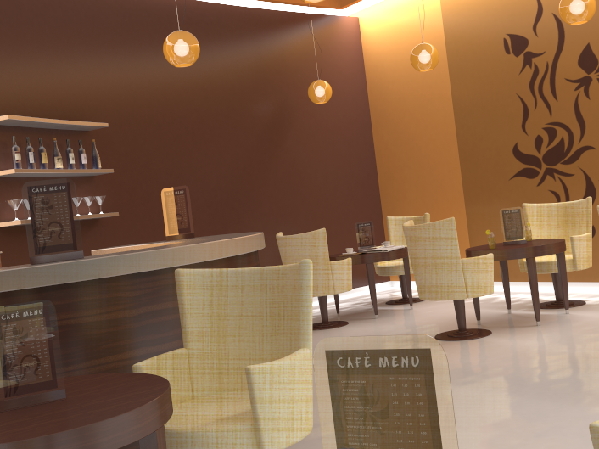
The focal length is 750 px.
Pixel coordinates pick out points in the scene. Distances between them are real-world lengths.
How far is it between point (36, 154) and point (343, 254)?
3247mm

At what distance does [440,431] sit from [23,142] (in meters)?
6.27

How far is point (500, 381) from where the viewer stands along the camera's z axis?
4.72 m

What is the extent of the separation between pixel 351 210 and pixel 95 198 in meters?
3.94

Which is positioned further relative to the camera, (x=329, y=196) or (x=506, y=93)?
(x=329, y=196)

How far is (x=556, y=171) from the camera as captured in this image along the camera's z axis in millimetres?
8119

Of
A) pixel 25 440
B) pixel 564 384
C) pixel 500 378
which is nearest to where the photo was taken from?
pixel 25 440

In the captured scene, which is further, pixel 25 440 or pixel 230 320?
pixel 230 320

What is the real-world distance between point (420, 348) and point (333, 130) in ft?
29.9

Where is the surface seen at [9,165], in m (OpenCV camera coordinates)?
(-2.48, -0.51, 6.47)

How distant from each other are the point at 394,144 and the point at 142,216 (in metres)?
3.80

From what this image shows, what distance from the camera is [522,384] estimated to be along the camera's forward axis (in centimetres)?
458

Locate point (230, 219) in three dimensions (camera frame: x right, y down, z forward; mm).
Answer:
(-812, -61, 8854)

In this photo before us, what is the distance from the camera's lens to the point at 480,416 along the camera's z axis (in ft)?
13.3

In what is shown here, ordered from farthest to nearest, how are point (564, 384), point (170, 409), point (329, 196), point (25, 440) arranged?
1. point (329, 196)
2. point (564, 384)
3. point (170, 409)
4. point (25, 440)

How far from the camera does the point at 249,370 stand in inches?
106

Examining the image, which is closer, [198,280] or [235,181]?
[198,280]

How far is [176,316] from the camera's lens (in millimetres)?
3928

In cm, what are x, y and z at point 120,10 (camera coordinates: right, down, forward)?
(-189, -225, 788)

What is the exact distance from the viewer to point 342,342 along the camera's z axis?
43.3 inches

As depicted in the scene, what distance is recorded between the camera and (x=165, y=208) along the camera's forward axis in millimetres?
5940

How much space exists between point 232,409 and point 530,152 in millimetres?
6283

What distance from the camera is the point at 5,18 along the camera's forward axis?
6.59 m
